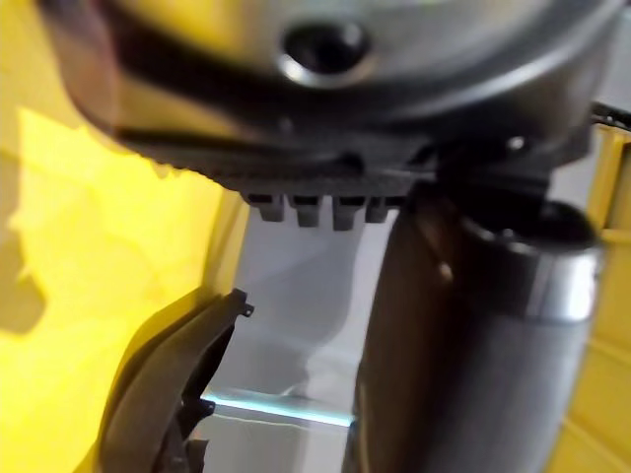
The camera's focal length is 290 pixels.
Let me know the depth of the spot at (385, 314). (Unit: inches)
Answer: about 2.6 inches
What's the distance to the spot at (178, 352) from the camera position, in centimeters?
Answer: about 26.2 centimeters
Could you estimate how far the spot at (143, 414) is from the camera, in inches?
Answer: about 8.7 inches
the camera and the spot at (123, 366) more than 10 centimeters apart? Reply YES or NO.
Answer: YES
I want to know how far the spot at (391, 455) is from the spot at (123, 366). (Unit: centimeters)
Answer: about 23.6 centimeters
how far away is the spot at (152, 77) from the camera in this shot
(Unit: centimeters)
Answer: about 4.4 centimeters
